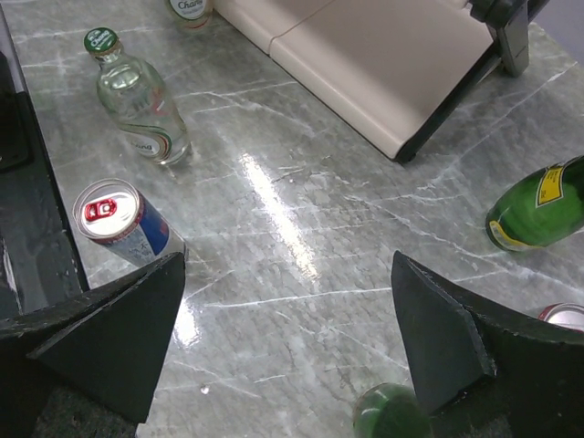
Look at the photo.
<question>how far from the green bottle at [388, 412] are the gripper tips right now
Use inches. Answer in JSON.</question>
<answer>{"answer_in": 7.4}</answer>
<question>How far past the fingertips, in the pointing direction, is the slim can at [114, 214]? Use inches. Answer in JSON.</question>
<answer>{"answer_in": 3.8}</answer>
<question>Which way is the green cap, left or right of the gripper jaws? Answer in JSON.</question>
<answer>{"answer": "left"}</answer>
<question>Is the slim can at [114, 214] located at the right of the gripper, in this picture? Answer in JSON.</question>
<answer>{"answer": false}</answer>
